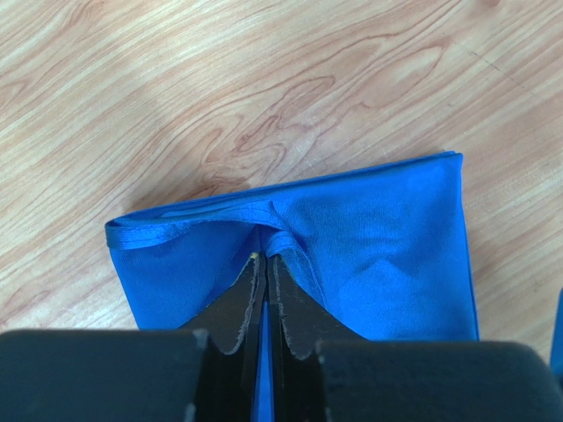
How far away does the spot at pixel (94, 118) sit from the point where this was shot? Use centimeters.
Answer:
15.9 cm.
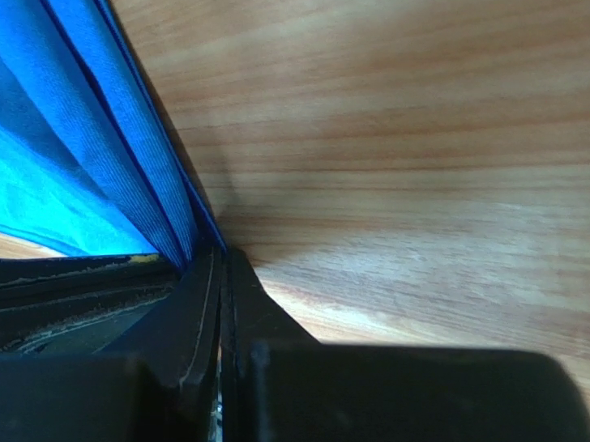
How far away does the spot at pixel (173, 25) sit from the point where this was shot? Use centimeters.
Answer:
9.5 cm.
